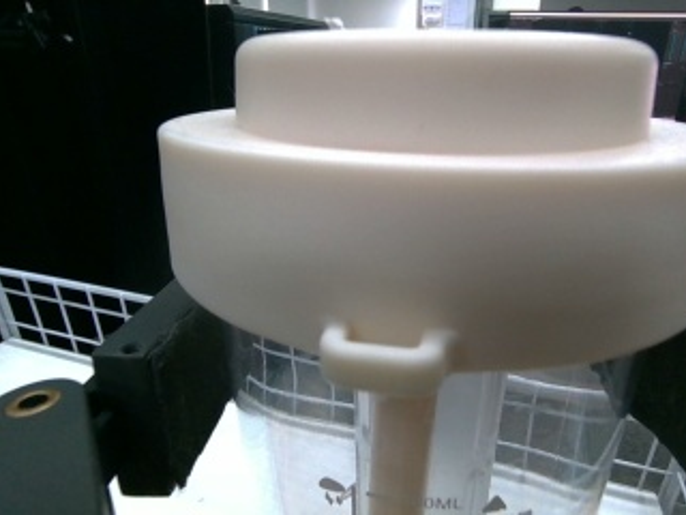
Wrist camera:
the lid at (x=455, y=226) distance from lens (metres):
0.04
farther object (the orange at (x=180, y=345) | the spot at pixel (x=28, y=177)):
no orange in this image
